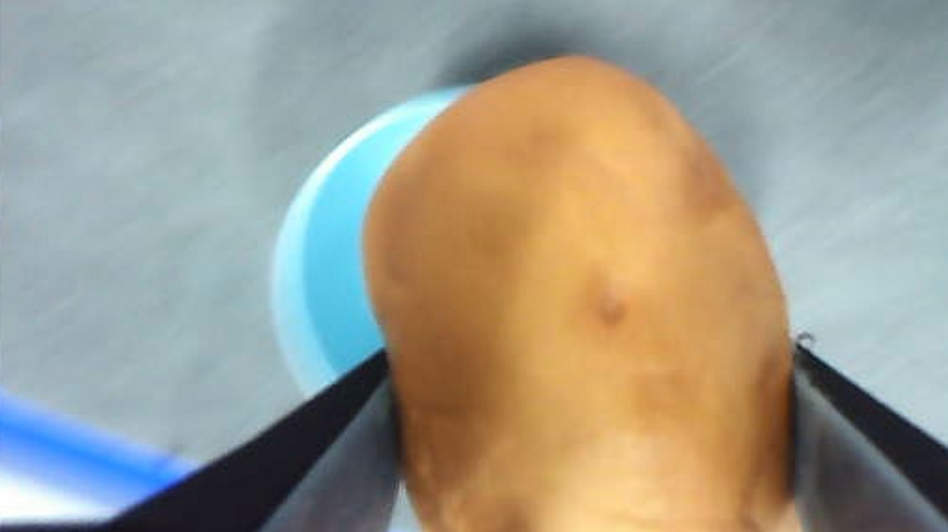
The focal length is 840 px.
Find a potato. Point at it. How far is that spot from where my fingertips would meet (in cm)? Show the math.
Where the fingertips would meet: pixel (600, 365), depth: about 13.4 cm
Potato: pixel (579, 299), depth: about 9.9 cm
Ahead = object depth - fingertip depth = 9.9 - 13.4 = -3.5 cm
Right of the fingertips: about -0.2 cm
Down from the fingertips: about -1.5 cm
Total distance = sqrt(ahead^2 + right^2 + down^2) = sqrt((-3.5)^2 + (-0.2)^2 + (-1.5)^2) = 3.8 cm
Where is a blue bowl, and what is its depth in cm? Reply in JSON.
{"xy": [327, 331], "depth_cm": 25.4}
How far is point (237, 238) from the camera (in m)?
0.303
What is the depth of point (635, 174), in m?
0.107
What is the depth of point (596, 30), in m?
0.283
